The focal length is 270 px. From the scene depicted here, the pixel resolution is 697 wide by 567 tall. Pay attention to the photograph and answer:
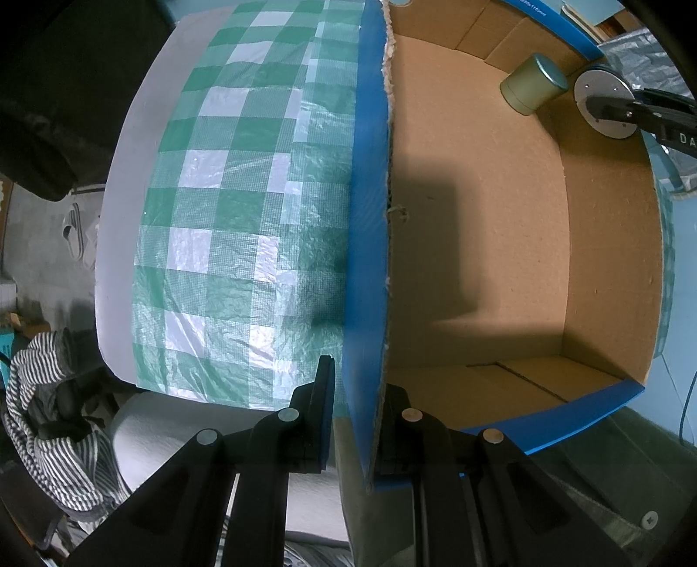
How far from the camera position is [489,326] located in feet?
0.616

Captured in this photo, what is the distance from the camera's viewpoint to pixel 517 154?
0.584 ft

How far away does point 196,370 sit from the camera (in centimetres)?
16.8

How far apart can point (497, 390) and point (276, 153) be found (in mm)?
215

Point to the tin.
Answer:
[533,85]

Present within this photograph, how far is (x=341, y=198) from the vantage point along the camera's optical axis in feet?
0.552

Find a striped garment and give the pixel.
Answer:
(61, 459)

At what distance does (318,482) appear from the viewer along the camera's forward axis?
45.9 cm

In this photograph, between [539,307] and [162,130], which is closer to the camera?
[162,130]

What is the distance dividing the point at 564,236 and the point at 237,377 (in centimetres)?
31.1

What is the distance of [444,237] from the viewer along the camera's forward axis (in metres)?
0.177

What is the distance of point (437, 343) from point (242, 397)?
14.7 cm

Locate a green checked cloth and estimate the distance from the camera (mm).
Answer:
(244, 196), 162 mm

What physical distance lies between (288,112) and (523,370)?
26.2 centimetres

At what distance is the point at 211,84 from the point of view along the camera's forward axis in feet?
0.482

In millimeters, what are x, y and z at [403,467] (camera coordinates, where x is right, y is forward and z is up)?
(17, 65, -51)

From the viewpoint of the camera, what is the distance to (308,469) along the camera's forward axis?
0.218 feet

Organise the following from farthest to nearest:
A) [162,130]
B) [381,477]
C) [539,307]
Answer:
[539,307] → [162,130] → [381,477]

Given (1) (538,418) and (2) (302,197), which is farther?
(2) (302,197)

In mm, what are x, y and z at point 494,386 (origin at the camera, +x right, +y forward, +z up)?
(99, 150, -61)
